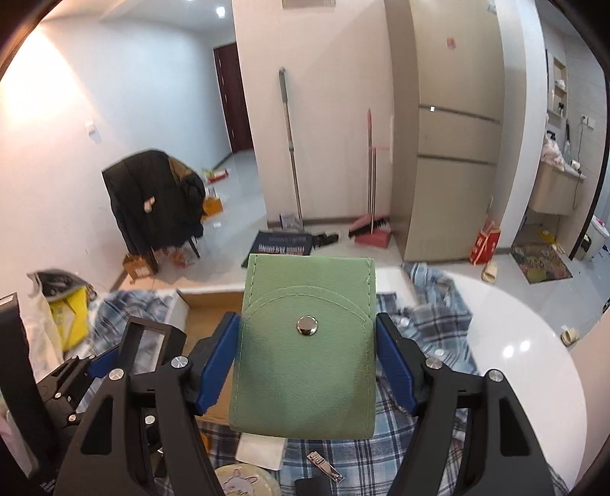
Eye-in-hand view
**Question:** Quick one: depth of the green pouch at <305, 374>, in meters? Leave out the unit.
**Answer:** 0.098

**Question:** Quick one: depth of the plaid cloth at <431, 305>, in meters? Leave out the unit.
**Answer:** 0.294

**Question:** Quick one: depth of the spot at pixel <140, 249>, in meters? Leave out the unit.
**Answer:** 1.315

**Question:** Quick one: depth of the spot at pixel <262, 452>, in meters? Leave out the unit.
**Answer:** 0.179

**Question:** Quick one: depth of the spot at pixel <349, 132>, in meters? Leave out the unit.
**Answer:** 1.345

**Question:** Quick one: depth of the cardboard box at <205, 317>, in meters? Leave out the unit.
**Answer:** 0.337

**Question:** Which is at a greater distance from the camera, the spot at pixel <340, 432> or the spot at pixel <431, 195>?
**Answer:** spot at pixel <431, 195>

